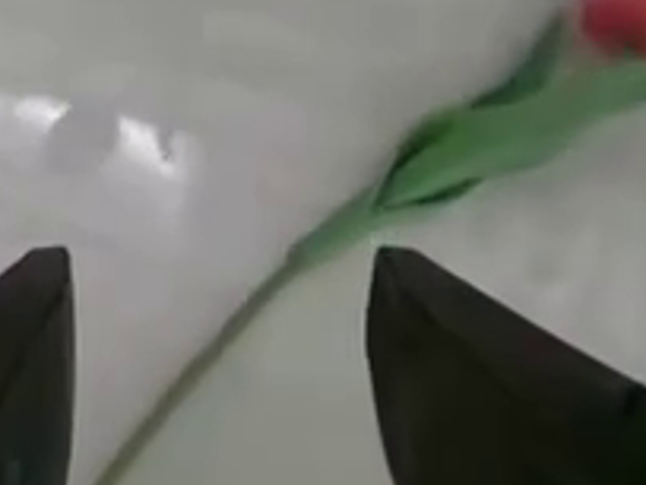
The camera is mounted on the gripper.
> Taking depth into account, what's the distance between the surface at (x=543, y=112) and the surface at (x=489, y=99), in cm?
1.6 cm
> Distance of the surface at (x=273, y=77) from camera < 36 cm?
yes
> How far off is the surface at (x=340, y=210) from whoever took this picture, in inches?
10.4 in
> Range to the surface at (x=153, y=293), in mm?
259 mm
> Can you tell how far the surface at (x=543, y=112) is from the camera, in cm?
26.2 cm
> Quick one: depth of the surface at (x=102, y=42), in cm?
27.1 cm
